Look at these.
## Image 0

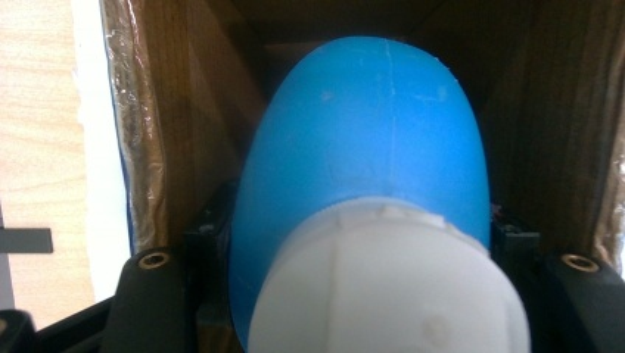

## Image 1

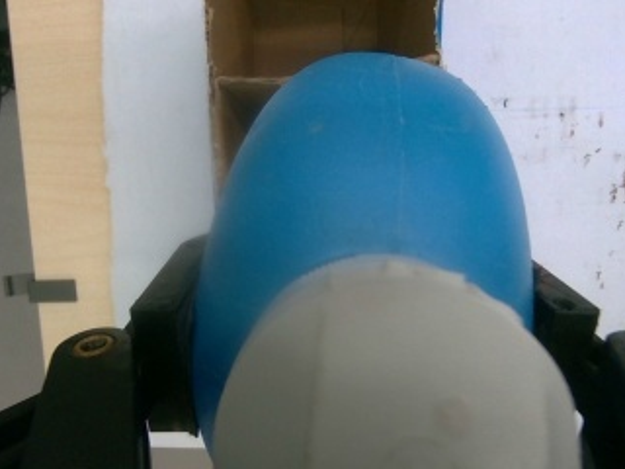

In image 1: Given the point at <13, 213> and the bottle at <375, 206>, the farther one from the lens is the point at <13, 213>.
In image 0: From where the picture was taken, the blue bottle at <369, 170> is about 7.7 cm away.
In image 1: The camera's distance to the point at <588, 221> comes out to 35.6 cm.
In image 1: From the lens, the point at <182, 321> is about 8.7 cm away.
